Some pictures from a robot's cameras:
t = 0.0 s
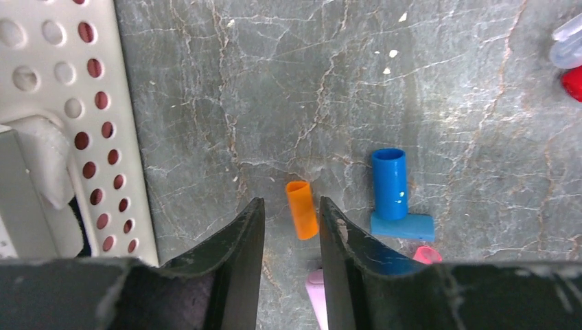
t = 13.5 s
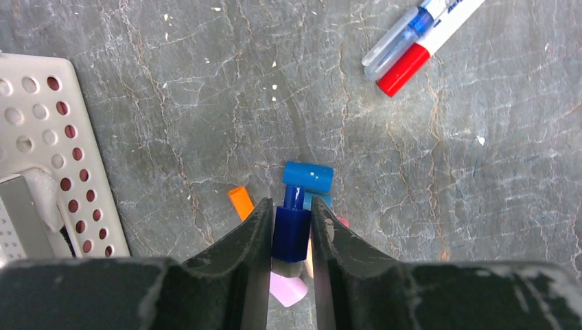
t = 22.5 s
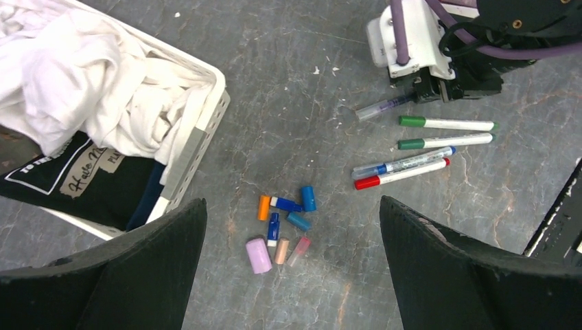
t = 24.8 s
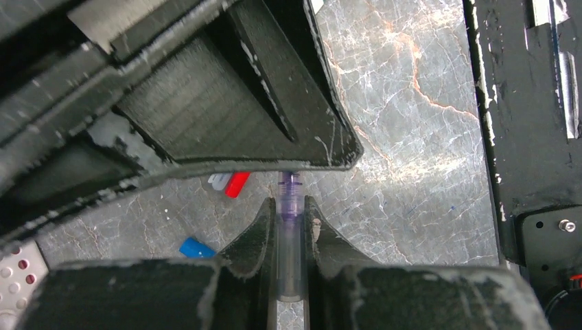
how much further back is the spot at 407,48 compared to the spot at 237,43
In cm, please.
~17 cm
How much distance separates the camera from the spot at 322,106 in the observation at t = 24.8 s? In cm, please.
~11 cm
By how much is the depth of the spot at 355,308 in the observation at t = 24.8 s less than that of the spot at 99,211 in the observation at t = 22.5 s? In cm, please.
28 cm
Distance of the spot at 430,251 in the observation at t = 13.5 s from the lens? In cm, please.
~21 cm
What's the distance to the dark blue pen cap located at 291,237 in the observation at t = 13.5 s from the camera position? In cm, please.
~13 cm
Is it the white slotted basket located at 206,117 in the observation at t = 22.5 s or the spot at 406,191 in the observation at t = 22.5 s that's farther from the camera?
the spot at 406,191 in the observation at t = 22.5 s
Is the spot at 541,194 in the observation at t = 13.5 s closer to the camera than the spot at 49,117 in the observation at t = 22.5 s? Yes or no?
yes
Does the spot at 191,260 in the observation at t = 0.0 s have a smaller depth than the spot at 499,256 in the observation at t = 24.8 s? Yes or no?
yes
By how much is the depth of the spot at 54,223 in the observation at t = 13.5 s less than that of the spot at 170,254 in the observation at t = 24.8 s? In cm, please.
12 cm
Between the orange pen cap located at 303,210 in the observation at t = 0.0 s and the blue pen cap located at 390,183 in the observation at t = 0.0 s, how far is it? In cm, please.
~5 cm
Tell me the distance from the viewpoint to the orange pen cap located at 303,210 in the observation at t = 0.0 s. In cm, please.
~16 cm
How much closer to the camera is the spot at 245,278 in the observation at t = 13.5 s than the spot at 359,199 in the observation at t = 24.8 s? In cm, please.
19 cm
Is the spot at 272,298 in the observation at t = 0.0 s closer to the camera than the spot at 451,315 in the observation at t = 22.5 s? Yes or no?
no
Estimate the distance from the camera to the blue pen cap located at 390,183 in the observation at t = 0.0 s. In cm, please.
~13 cm
